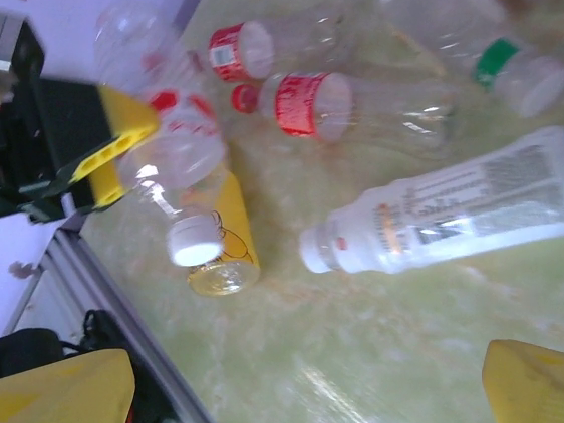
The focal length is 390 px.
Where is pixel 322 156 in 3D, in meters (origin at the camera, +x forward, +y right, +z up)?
(0.392, 0.041, 0.055)

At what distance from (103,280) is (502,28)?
22.00 inches

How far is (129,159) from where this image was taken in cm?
25.5

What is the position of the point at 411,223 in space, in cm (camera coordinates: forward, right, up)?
(25.6, 8.6, -0.8)

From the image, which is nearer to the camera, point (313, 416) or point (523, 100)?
point (523, 100)

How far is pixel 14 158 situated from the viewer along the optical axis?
0.219 metres

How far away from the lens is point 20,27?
255 mm

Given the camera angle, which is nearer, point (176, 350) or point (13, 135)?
point (13, 135)

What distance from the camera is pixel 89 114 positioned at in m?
0.226

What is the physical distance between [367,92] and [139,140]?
0.743 feet

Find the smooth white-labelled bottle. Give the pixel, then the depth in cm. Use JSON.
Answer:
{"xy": [468, 204], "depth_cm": 23.7}

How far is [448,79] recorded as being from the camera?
0.332 meters

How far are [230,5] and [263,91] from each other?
0.229 metres

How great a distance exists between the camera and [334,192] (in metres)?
0.374

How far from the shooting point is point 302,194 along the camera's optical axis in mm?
395

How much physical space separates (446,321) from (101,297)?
463 millimetres

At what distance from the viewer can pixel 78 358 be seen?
86 millimetres

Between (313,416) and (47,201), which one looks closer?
(47,201)

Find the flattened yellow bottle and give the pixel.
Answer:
[225,257]
